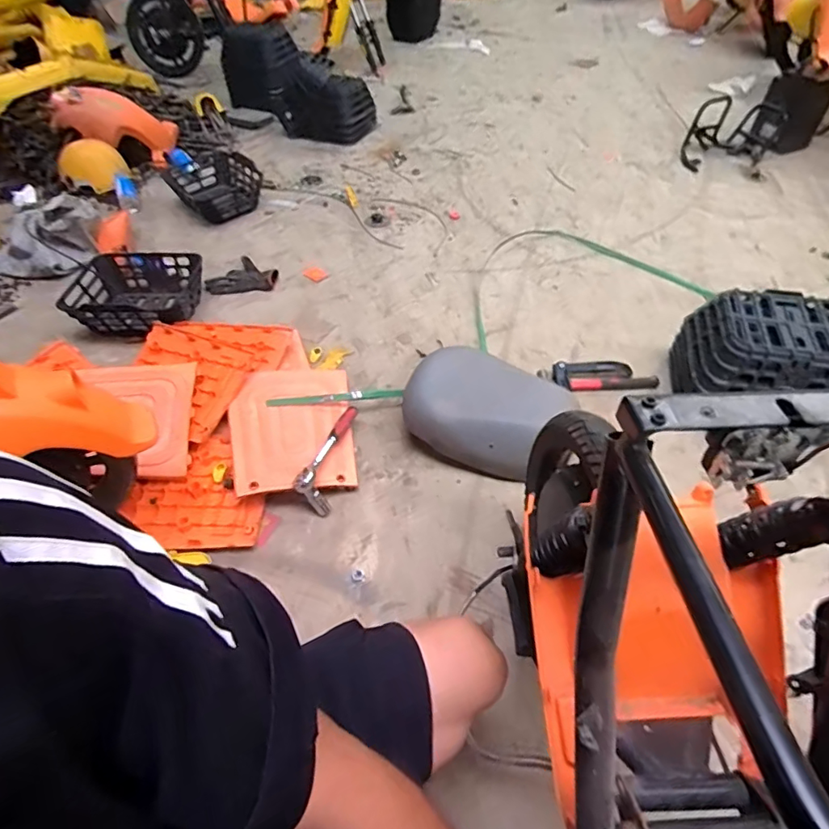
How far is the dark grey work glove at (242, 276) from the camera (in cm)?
151.6
